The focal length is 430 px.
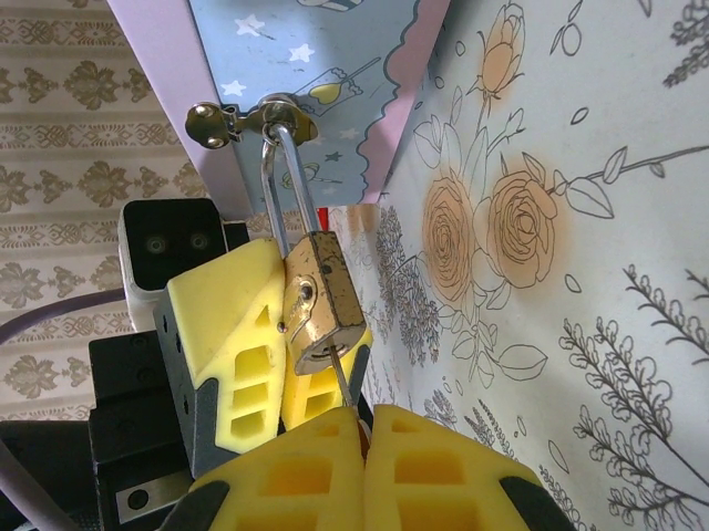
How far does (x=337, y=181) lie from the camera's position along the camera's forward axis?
18.6cm

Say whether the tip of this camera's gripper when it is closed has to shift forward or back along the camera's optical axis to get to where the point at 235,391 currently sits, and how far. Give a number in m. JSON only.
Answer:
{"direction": "forward", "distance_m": 0.025}

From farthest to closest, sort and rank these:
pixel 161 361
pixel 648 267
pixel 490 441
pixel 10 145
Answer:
pixel 10 145 > pixel 161 361 > pixel 490 441 > pixel 648 267

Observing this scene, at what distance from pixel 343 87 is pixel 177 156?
608mm

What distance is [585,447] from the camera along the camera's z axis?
0.08 meters

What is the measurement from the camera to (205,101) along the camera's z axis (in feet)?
0.39

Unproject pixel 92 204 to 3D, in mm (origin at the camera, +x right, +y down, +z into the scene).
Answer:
(-399, -92, 644)

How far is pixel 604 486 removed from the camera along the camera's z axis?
76 mm

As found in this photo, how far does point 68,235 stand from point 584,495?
742 mm

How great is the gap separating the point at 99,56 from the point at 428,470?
753 mm

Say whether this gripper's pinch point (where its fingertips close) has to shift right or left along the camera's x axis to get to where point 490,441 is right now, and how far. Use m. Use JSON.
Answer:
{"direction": "right", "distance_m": 0.035}

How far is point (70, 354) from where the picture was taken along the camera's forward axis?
0.66m

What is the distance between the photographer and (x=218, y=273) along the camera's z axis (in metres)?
0.12

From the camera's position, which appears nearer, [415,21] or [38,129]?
[415,21]

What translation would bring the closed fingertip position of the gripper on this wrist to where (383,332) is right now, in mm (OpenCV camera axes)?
(12, -1, 131)

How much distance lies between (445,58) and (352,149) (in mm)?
50

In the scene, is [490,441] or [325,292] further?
[490,441]

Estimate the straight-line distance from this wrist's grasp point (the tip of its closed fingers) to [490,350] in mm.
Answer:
42

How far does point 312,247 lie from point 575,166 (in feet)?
0.18

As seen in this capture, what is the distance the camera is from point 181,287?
12.1 cm

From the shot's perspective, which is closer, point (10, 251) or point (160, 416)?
point (160, 416)

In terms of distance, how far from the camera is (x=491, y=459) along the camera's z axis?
0.222ft

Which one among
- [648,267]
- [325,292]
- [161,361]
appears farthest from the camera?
[161,361]

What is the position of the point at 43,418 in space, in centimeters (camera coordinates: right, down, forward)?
(-49.1, 24.0, 66.8)

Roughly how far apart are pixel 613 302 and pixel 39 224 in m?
0.76

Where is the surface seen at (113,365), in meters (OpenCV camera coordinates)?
(-0.087, 0.036, 0.152)

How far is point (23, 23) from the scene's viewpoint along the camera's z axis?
1.963ft
